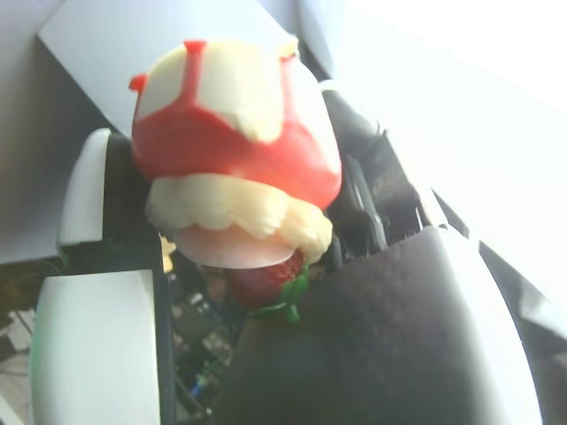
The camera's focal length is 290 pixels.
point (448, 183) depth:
525 millimeters
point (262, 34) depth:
216 millimeters
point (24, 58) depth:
242 millimeters
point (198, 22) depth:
218 millimeters
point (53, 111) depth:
302 millimeters
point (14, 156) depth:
309 millimeters
